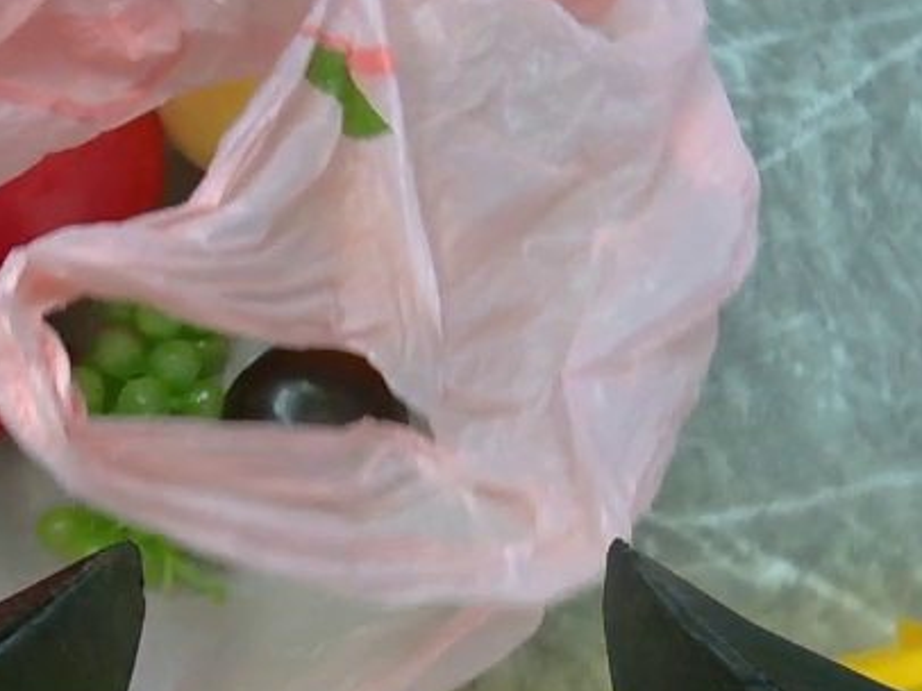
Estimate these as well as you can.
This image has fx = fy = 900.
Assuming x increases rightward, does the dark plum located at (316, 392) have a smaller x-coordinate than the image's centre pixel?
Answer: yes
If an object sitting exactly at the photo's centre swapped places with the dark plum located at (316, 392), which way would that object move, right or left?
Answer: left
